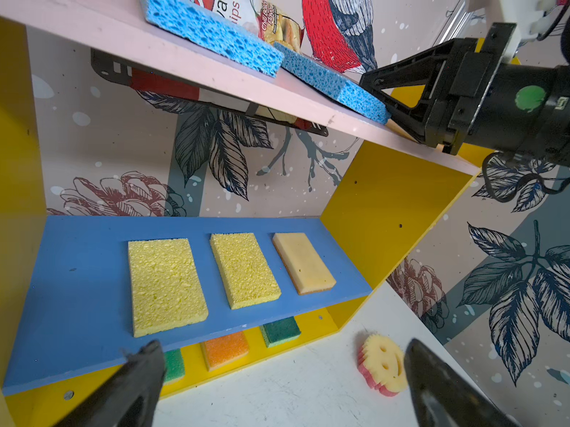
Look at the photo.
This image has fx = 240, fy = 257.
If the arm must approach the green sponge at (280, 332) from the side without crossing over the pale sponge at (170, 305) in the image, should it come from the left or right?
Right
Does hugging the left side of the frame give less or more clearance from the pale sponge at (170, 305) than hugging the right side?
Less
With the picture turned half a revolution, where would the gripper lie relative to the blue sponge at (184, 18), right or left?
Left
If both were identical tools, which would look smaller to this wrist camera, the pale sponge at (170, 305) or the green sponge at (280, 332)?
The green sponge
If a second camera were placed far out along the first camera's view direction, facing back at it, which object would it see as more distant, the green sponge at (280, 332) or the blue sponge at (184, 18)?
The blue sponge
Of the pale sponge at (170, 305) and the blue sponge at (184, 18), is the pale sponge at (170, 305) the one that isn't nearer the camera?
Yes
